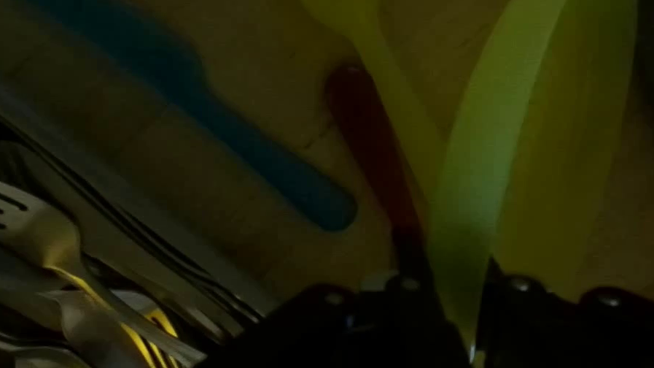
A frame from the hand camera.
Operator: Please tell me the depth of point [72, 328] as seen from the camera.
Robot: approx. 9.6 inches
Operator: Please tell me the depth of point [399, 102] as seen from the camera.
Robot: approx. 9.5 inches
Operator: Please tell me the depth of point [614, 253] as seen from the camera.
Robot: approx. 12.3 inches
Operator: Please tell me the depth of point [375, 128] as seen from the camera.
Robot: approx. 9.6 inches
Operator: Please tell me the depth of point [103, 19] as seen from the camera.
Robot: approx. 8.0 inches
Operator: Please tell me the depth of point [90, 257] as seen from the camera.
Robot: approx. 8.6 inches
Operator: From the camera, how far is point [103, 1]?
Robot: approx. 7.9 inches
